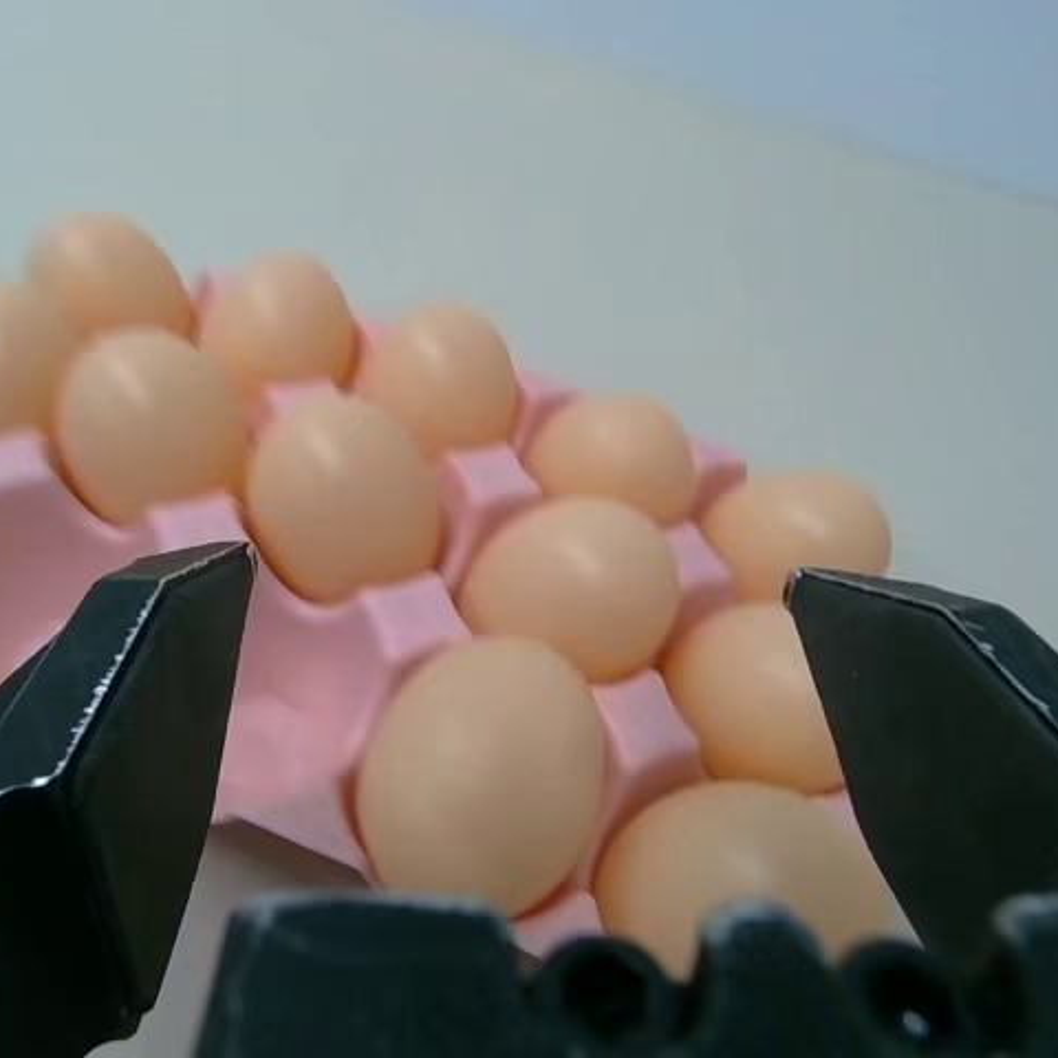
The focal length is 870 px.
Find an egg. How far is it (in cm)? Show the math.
Location: (479, 792)
Edge pixels: (369, 744), (599, 795)
Span in pixels = sqrt((599 - 369)^2 + (795 - 744)^2) = 236 px
Physical span ≈ 4.0 cm
Depth = focal length * physical span / span in pixels = 870 * 4.0 / 236 = 14.7 cm
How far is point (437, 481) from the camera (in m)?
0.193
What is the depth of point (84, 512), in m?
0.187
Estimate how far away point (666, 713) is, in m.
0.167
